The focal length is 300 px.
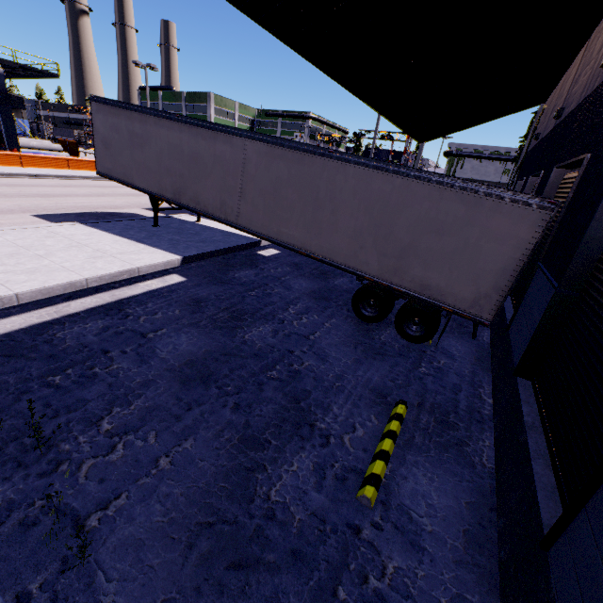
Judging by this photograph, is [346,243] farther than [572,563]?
Yes

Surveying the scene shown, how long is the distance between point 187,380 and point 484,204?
681 cm

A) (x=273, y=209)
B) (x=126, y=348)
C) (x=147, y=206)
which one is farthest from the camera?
(x=147, y=206)

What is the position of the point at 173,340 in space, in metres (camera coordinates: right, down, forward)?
(-2.63, 0.81, 6.21)

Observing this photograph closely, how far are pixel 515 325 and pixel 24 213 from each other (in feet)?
56.7

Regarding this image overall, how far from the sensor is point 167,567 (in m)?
3.00

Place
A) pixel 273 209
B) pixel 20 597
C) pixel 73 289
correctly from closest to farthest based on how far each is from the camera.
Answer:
pixel 20 597, pixel 73 289, pixel 273 209

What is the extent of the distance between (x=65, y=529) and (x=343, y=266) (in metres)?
7.10

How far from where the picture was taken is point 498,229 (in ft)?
20.6

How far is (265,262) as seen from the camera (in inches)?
450

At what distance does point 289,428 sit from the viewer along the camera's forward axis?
15.7 ft

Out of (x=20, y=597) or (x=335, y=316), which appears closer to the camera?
(x=20, y=597)

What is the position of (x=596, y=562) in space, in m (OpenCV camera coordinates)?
(1.94, 1.71, 1.98)

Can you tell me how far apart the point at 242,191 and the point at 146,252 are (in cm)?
340

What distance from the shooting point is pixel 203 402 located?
4.92 metres

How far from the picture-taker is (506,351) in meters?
6.13

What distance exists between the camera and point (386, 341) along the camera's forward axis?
7816 millimetres

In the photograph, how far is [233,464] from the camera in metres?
4.09

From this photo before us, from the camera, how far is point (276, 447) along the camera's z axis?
445 cm

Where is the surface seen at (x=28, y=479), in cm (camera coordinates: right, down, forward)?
(-314, 204, 347)

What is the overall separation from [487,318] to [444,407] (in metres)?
2.42

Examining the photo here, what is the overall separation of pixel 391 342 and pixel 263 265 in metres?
5.53
